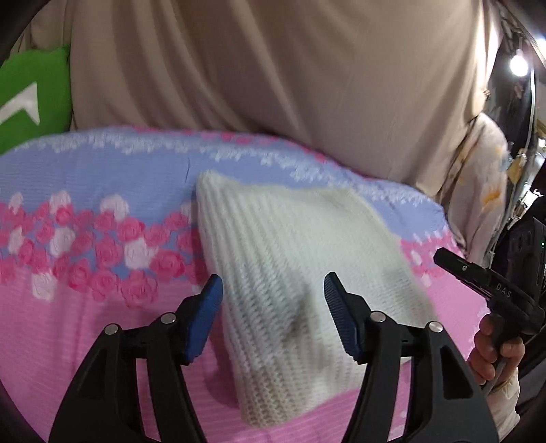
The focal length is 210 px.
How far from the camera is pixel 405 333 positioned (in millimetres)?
64

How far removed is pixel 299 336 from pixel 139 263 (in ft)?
0.517

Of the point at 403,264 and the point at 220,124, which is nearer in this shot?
the point at 403,264

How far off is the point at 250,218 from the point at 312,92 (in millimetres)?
336

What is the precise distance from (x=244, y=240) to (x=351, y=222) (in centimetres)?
13.0

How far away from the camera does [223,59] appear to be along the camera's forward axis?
30.0cm

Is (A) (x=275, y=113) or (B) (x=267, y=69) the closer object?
(B) (x=267, y=69)

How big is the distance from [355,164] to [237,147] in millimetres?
351

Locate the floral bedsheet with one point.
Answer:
(85, 341)

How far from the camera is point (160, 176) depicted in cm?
25.4

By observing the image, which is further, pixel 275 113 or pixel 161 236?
pixel 275 113

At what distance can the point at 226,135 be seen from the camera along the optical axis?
0.421 m

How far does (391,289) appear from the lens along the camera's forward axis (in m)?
0.169

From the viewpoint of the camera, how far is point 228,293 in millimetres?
134

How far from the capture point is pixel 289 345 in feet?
0.371

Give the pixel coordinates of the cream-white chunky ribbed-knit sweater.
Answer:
(289, 272)

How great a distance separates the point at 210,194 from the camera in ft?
0.657

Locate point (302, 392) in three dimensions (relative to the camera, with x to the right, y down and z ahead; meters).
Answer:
(0.018, 0.100, 0.093)

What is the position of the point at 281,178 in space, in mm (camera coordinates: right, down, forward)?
(15, -75, 354)
